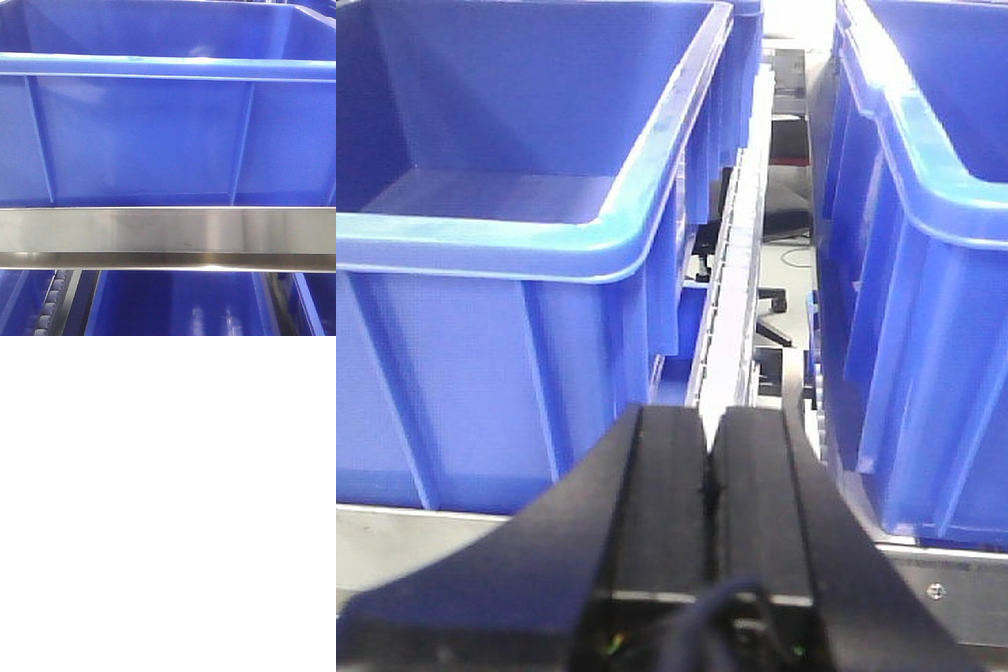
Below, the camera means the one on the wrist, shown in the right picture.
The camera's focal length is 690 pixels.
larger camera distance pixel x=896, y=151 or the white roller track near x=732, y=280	white roller track near x=732, y=280
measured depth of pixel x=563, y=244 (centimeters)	22.4
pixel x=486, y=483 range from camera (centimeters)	33.2
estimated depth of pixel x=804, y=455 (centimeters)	10.1
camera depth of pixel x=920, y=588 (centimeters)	31.7
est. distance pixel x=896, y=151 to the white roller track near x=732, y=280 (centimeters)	29.1
